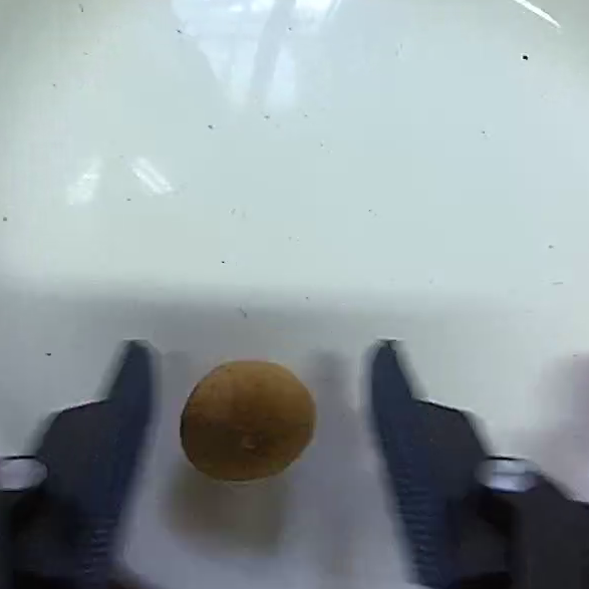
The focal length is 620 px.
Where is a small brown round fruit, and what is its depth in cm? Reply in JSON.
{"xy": [248, 417], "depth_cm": 11.0}
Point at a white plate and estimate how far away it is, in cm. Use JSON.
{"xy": [298, 119], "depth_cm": 18.7}
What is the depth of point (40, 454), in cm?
8.4
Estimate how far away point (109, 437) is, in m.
0.087
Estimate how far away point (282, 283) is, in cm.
15.9
